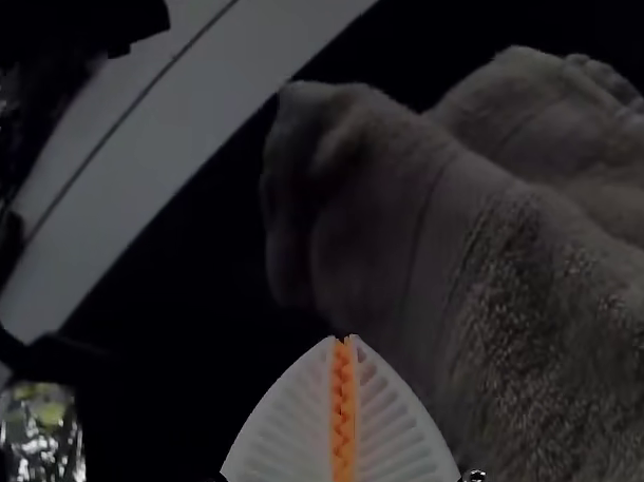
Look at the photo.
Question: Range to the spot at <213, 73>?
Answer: approximately 46.6 cm

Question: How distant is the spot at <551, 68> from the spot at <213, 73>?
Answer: approximately 34.0 cm

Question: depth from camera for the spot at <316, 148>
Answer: approximately 20.9 cm

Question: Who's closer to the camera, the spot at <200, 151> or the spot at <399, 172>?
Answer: the spot at <399, 172>

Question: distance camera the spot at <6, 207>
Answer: approximately 77.7 cm

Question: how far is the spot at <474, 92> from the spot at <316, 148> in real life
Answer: approximately 6.1 cm

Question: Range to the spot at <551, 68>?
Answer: approximately 18.5 cm

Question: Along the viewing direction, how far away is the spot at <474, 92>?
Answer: approximately 19.7 cm

